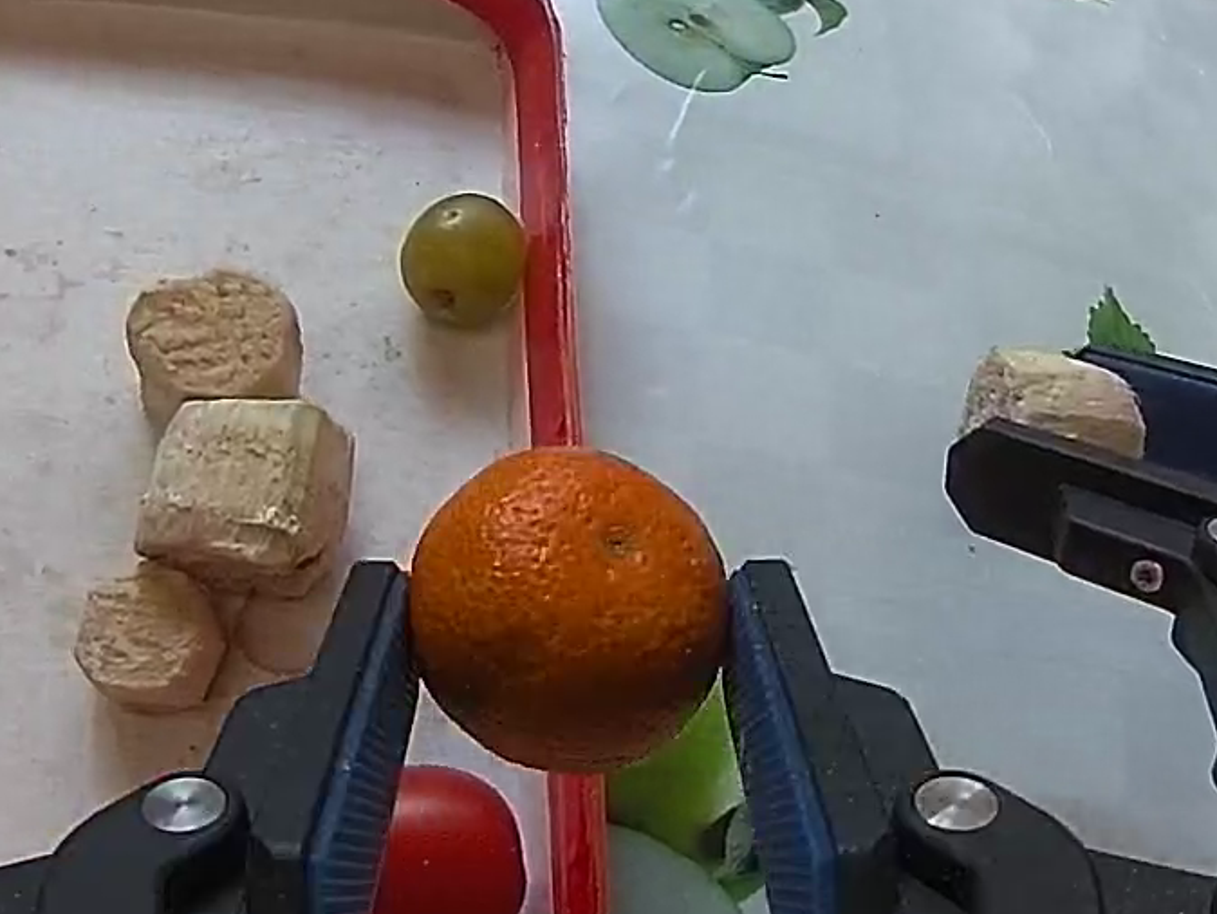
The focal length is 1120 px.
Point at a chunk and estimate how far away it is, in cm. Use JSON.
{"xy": [244, 503], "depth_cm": 16.8}
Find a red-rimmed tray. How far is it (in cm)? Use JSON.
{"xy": [24, 102], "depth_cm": 24.7}
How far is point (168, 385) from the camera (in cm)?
18.5
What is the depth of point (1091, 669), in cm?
21.8
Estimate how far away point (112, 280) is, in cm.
22.3
